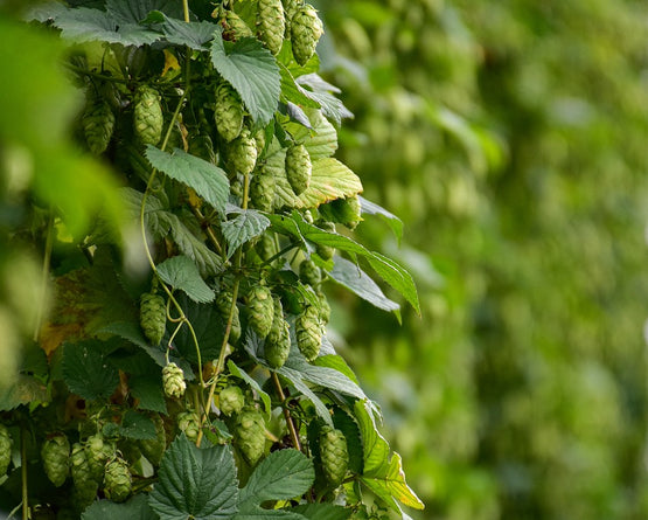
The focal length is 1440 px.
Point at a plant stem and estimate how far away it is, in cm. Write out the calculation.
Location: (286, 413)
Opposite edges: (273, 372), (299, 450)
Size in the image = √((299 - 273)² + (450 - 372)²) = 82 px
Real size ≈ 5.5 cm
Distance from the camera = focal length × real size / size in the image = 1440 × 5.5 / 82 = 96.6 cm
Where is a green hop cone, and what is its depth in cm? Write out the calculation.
Location: (82, 478)
Opposite edges: (76, 443), (85, 506)
Size in the image = √((85 - 76)² + (506 - 443)²) = 64 px
Real size ≈ 3.8 cm
Distance from the camera = focal length × real size / size in the image = 1440 × 3.8 / 64 = 85.5 cm
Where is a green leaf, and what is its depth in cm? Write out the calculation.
Location: (382, 464)
Opposite edges: (355, 403), (399, 511)
Size in the image = √((399 - 355)² + (511 - 403)²) = 117 px
Real size ≈ 7.6 cm
Distance from the camera = focal length × real size / size in the image = 1440 × 7.6 / 117 = 93.5 cm
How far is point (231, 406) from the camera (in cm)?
88.9
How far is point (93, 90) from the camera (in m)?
0.91
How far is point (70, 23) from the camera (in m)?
0.86
